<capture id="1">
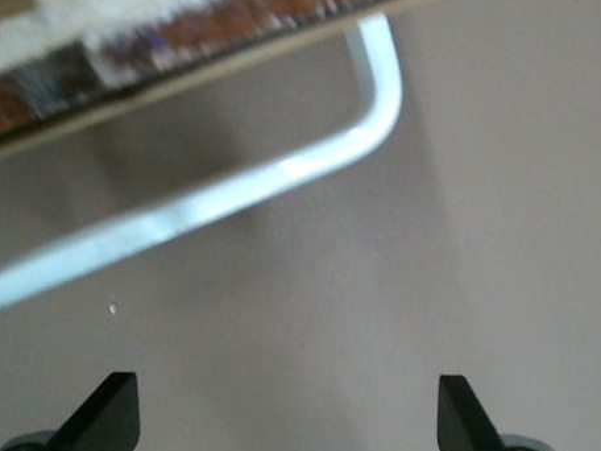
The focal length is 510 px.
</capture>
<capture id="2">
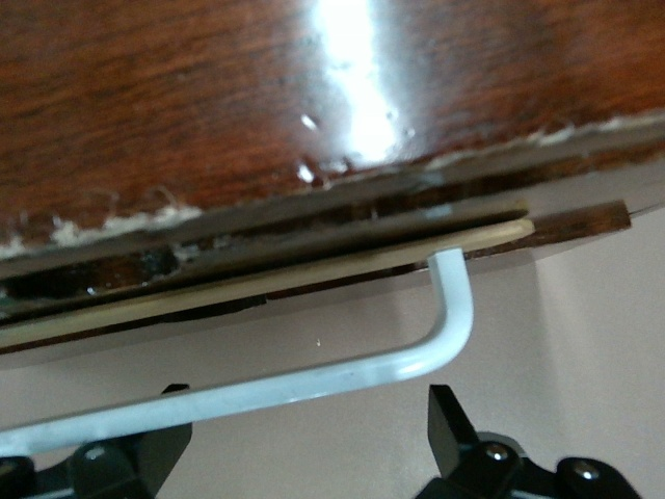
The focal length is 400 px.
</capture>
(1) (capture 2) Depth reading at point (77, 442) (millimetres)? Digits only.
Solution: 105
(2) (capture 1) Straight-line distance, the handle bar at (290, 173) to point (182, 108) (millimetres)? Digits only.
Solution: 149
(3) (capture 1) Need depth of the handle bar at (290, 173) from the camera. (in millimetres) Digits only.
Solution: 129
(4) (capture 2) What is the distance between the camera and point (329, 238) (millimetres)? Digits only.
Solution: 82
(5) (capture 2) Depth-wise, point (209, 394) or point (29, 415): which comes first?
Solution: point (209, 394)
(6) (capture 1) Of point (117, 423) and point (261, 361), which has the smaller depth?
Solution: point (117, 423)
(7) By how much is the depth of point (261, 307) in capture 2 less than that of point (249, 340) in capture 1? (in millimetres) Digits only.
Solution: 40
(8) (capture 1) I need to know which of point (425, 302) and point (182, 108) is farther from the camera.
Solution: point (425, 302)
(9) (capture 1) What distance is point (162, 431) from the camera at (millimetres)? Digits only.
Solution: 293
